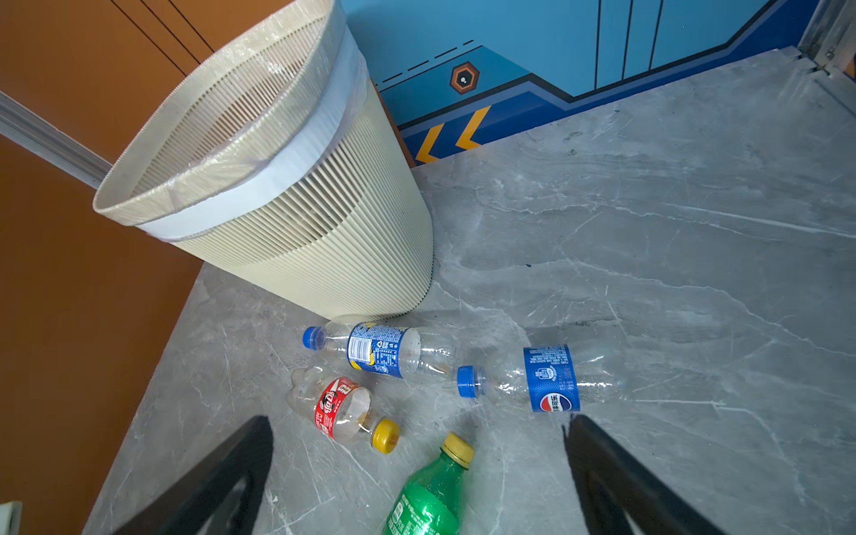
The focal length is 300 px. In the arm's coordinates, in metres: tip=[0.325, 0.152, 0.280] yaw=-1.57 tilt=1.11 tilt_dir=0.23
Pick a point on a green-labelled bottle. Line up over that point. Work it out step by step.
Green-labelled bottle: at (426, 511)
Where the gripper would land: (526, 460)
Gap right in the image ≈ -0.084 m
Gap up in the image ≈ -0.035 m
Image right, in the arm's axes = (cos(yaw), sin(yaw)) = (cos(-1.57), sin(-1.57)) = (0.001, -1.000)
Image up, in the arm's axes = (-sin(yaw), cos(yaw)) = (1.000, 0.001)
Move = gap right × image right + gap up × image up = -0.084 × (0.001, -1.000) + (-0.035) × (1.000, 0.001) = (-0.035, 0.084) m
Goal = tip + move = (0.325, 0.152) + (-0.035, 0.084) = (0.290, 0.236) m
Length of the move = √((-0.035)² + 0.084²) = 0.091 m
Lined up to begin with (within 0.02 m)? 0.091 ≥ 0.02, so no
